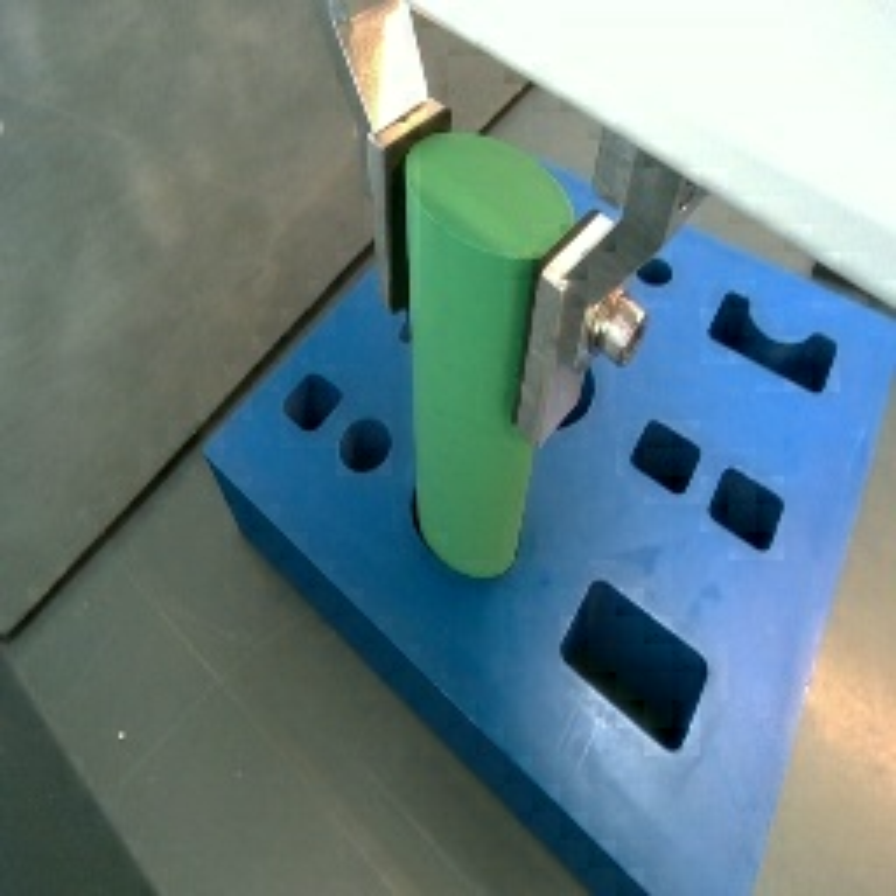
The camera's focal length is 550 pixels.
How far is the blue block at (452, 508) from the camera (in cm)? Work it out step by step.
Actual size ≈ 24.7 cm
Endpoints: (212, 443), (827, 611)
Size in the image = √((827 - 212)² + (611 - 443)²) = 638 px
Distance from the camera = focal length × actual size / size in the image = 550 × 24.7 / 638 = 21.3 cm
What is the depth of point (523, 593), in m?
0.20
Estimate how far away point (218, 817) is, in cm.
21.8
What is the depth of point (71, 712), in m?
0.24
